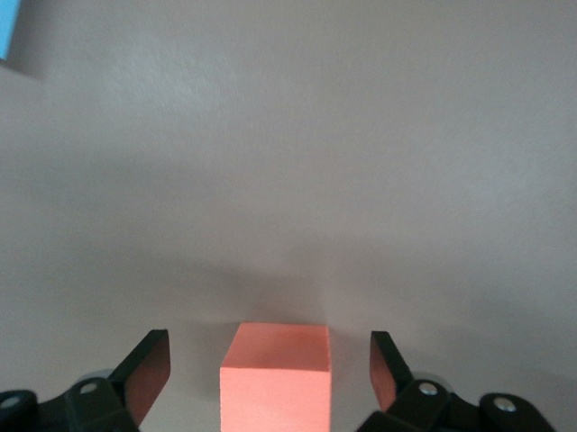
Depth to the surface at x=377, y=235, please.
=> About 0.236m.
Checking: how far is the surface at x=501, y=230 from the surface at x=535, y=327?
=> About 0.071m.
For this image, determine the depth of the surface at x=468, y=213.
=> About 0.229m.
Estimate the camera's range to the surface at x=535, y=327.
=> About 0.234m.
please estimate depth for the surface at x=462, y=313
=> About 0.238m.
